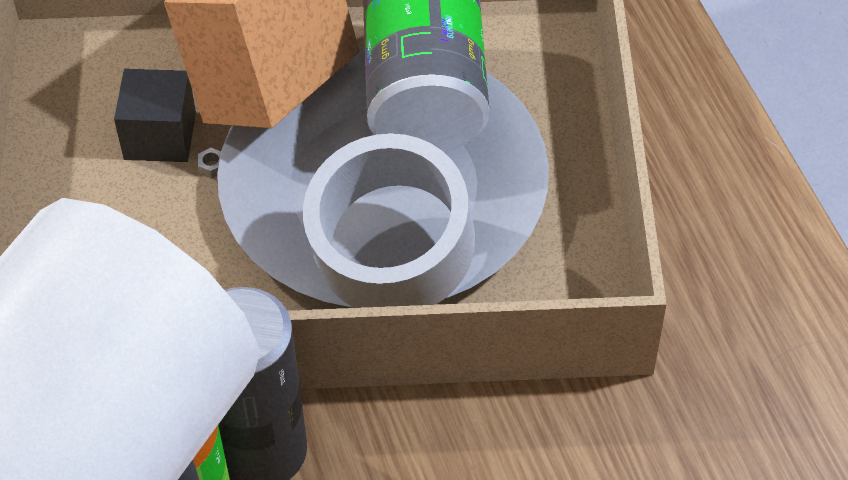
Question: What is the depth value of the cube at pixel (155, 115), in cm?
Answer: About 110.6 cm

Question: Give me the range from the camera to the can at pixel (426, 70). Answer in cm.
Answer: About 105.7 cm

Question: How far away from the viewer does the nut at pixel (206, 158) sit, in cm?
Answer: About 113.3 cm

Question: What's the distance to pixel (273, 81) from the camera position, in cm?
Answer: About 107.9 cm

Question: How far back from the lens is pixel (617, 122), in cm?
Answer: About 111.9 cm

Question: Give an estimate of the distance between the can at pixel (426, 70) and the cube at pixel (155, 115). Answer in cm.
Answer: About 17.5 cm

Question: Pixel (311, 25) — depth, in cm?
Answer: About 110.5 cm

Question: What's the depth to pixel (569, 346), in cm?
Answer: About 101.8 cm

